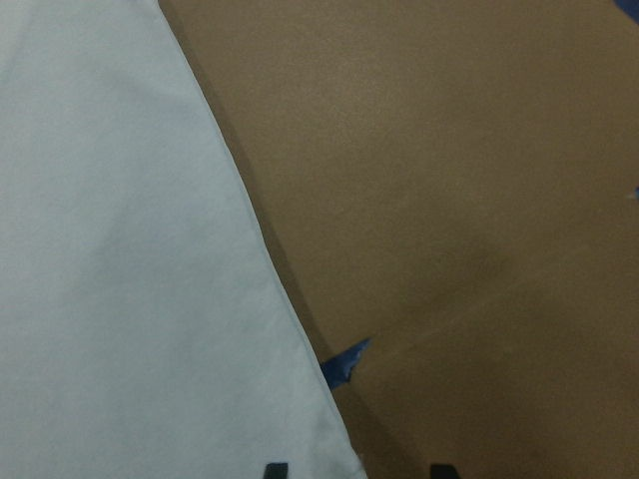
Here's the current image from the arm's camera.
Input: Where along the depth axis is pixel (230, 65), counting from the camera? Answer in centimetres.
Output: 24.6 cm
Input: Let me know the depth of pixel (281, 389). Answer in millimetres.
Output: 179 mm
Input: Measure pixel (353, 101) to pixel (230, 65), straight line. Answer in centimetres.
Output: 7.4 cm
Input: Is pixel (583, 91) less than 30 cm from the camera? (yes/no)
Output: Yes
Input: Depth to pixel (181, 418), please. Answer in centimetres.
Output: 18.3 cm
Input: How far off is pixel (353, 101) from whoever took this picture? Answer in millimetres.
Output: 221 mm
